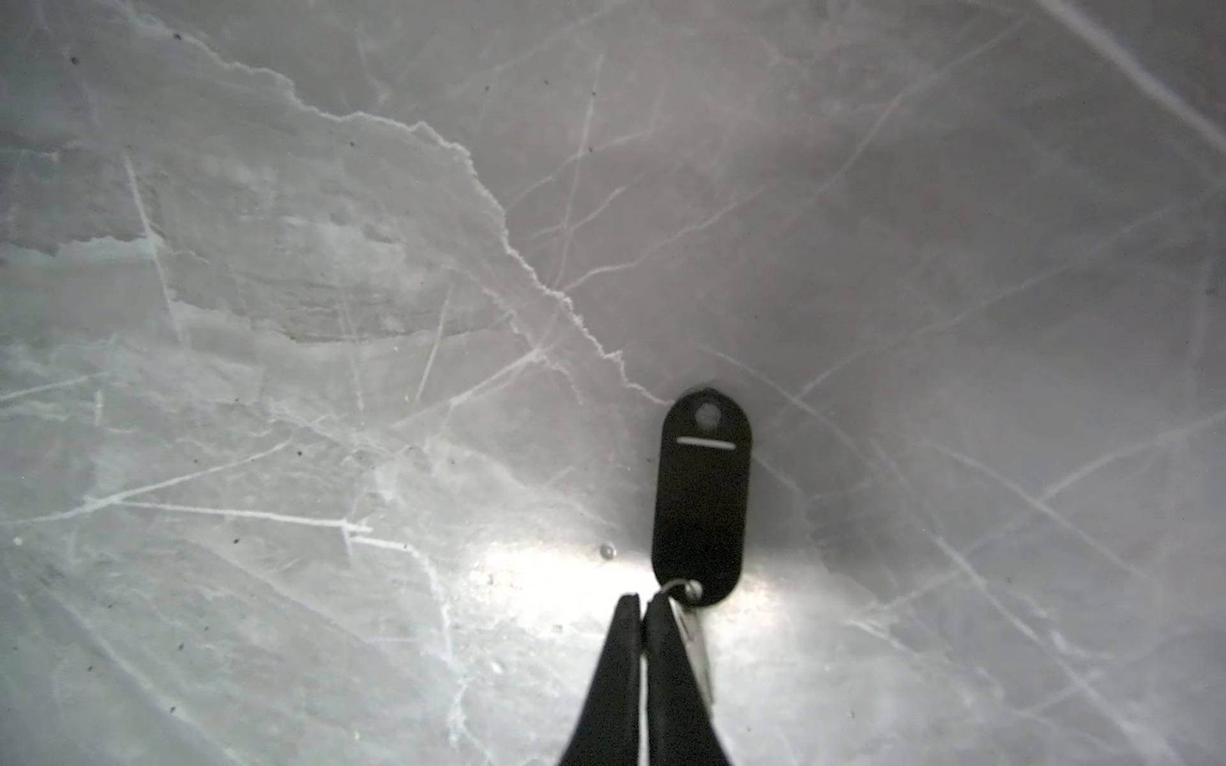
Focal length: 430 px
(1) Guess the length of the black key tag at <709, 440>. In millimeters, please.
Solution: around 55mm
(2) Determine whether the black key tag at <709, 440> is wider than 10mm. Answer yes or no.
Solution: yes
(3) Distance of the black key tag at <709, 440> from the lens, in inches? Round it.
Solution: around 4in
